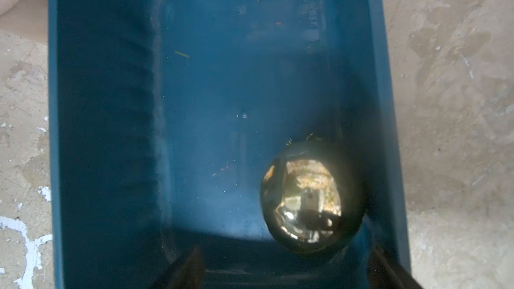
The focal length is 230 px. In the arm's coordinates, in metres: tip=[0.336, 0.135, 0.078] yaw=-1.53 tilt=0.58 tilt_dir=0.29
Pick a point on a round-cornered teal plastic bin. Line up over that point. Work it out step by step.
Round-cornered teal plastic bin: pixel (105, 102)
Going straight down, the gripper lands at: (290, 243)
Gap right in the picture ≈ -0.116 m
Gap up in the picture ≈ 0.069 m
Picture right, in the arm's axes = (cos(yaw), sin(yaw)) = (cos(-1.53), sin(-1.53)) = (0.041, -0.999)
Picture up, in the arm's axes = (-sin(yaw), cos(yaw)) = (0.999, 0.041)
Move = gap right · picture right + gap up · picture up = -0.116 · (0.041, -0.999) + 0.069 · (0.999, 0.041) = (0.064, 0.119) m
New position = tip + move = (0.336, 0.135) + (0.064, 0.119) = (0.400, 0.254) m
Distance to move = √(0.064² + 0.119²) = 0.135 m
Lined up before the move (within 0.02 m)? 0.135 ≥ 0.02, so no
